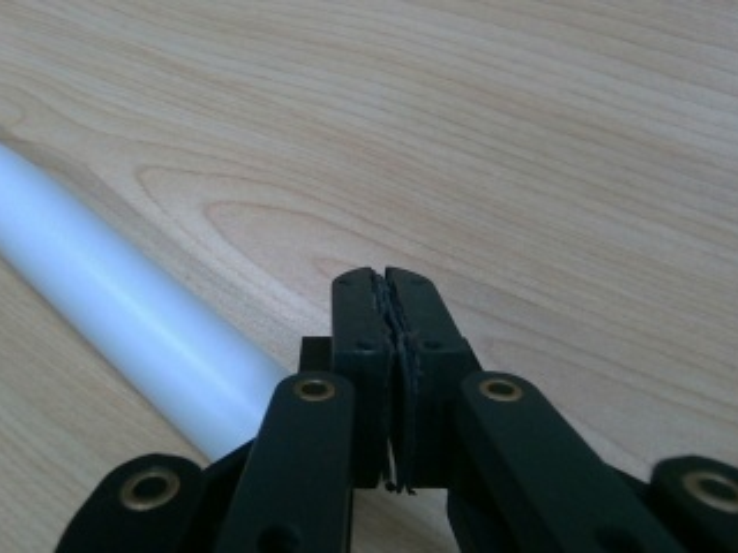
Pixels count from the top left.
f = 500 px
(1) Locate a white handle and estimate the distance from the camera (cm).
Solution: [95, 286], 12.7cm
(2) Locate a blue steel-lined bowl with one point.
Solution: I can't find the blue steel-lined bowl in this picture.
